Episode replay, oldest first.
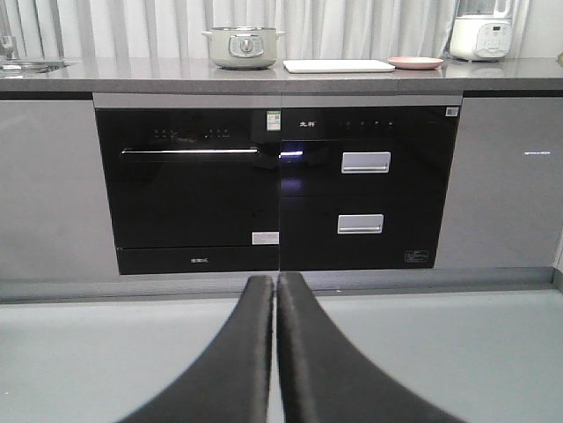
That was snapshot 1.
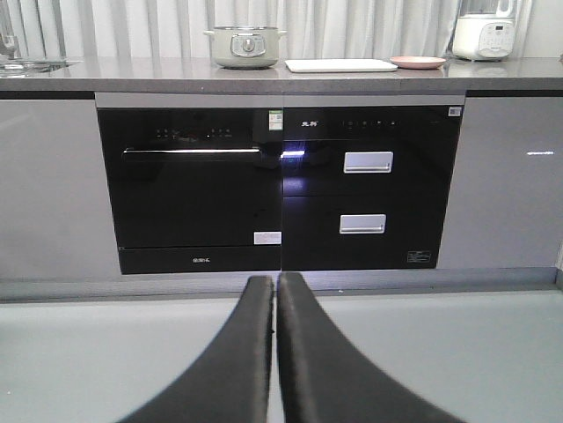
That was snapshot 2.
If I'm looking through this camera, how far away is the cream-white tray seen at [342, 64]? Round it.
1.6 m.
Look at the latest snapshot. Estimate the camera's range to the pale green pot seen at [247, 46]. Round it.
1.5 m.
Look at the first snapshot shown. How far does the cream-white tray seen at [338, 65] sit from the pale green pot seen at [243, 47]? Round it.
0.4 m.
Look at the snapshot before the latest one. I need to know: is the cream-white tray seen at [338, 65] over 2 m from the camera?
No.
